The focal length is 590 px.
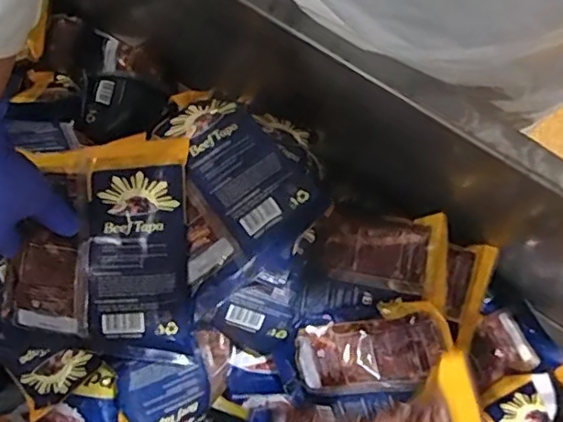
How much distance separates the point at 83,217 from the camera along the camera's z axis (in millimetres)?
438

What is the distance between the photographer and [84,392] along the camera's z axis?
0.506m

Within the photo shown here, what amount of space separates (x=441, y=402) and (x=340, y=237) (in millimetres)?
211

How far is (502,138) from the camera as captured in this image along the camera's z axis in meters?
0.452

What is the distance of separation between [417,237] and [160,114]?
0.954 ft

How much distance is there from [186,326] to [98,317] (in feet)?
0.218

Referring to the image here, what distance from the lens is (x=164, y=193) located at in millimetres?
438

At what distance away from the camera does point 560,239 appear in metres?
0.657

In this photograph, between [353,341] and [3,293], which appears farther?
[353,341]

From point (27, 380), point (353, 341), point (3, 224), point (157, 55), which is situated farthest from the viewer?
point (157, 55)

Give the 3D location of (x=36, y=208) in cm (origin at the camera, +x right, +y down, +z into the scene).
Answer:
(-17.4, -0.1, 40.0)

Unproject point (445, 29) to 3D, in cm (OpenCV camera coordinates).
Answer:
(6.6, -7.5, 25.0)

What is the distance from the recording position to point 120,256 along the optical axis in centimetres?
43.2

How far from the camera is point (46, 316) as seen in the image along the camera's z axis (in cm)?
42.6

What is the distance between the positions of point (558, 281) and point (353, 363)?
0.260 meters

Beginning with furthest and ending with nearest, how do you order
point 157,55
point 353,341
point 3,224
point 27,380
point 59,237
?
point 157,55, point 353,341, point 27,380, point 59,237, point 3,224

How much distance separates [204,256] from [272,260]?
0.055 meters

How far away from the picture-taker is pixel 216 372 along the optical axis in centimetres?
53.1

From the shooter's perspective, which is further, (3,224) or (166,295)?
(166,295)

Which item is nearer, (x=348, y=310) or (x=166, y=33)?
(x=348, y=310)

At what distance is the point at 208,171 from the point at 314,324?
0.177m

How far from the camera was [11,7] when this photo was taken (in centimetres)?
32.3

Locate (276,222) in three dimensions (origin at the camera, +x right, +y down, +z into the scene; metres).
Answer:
(-0.006, 0.008, 0.461)
